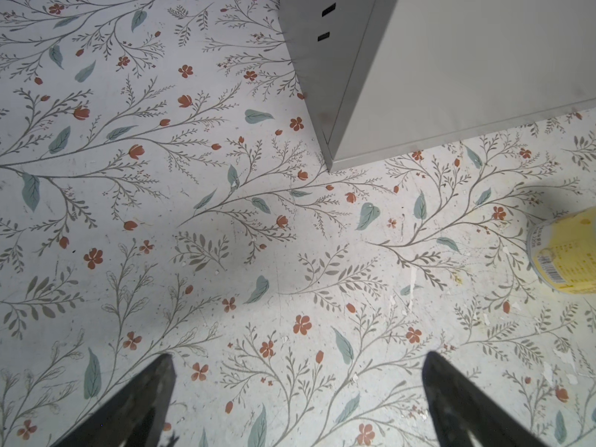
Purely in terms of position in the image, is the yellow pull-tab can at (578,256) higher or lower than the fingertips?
higher
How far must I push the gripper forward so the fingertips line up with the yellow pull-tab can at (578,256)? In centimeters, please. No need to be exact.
12 cm
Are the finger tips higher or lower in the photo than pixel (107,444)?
higher
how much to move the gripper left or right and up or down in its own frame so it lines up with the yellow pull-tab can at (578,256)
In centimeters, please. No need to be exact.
right: 25 cm, down: 4 cm
